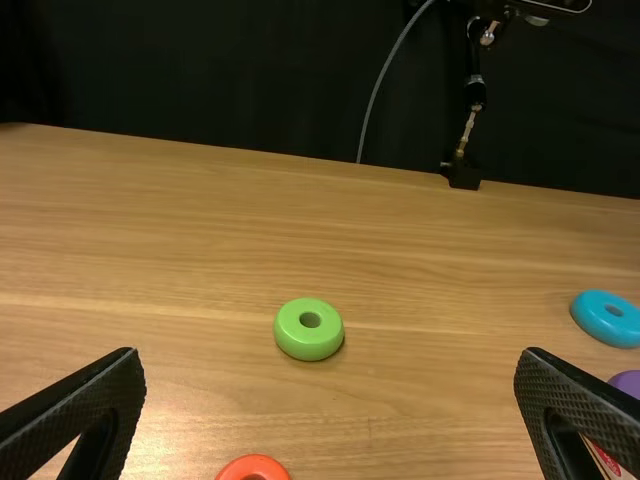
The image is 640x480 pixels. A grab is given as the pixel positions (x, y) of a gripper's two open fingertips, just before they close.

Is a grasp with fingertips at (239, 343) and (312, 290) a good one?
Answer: No

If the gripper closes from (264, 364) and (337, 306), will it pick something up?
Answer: Yes

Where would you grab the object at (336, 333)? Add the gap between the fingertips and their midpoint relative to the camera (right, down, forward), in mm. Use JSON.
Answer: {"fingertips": [[259, 326], [355, 344]], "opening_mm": 74, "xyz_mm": [-12, 74, 296]}

